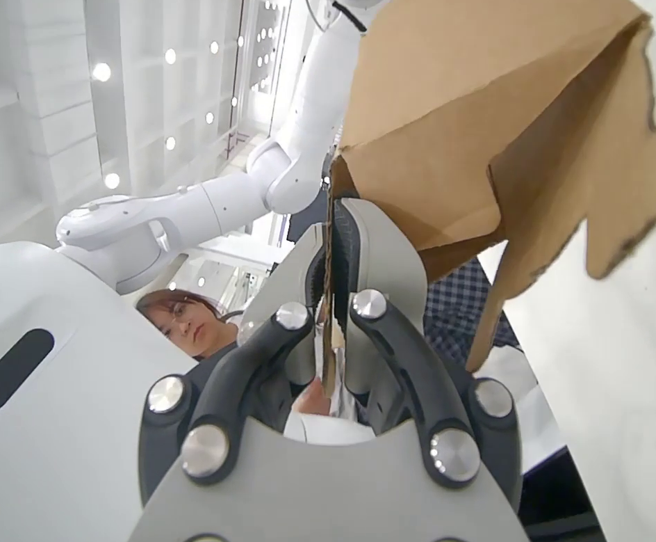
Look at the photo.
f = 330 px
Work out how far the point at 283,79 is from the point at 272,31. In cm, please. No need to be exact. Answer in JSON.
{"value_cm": 89}
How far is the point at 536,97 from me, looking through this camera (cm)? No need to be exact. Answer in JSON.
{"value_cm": 8}
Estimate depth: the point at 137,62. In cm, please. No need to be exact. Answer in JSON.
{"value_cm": 415}
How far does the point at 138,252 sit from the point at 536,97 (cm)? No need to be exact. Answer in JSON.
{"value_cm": 51}
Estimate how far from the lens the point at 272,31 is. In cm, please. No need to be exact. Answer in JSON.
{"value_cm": 558}
